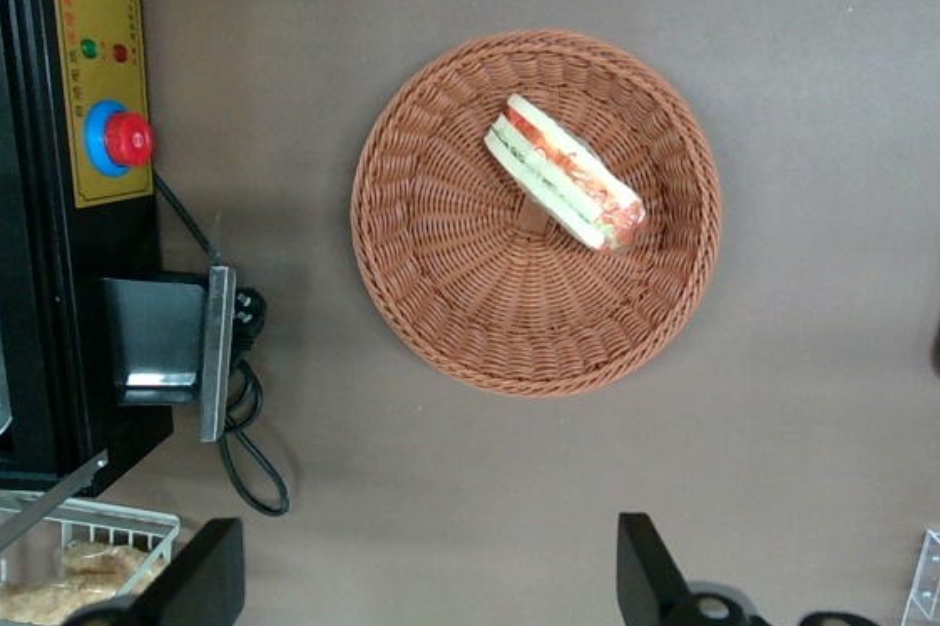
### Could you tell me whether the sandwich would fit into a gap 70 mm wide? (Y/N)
Y.

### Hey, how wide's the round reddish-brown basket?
294 mm.

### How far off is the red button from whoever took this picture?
495 mm.

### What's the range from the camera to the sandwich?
462 mm.

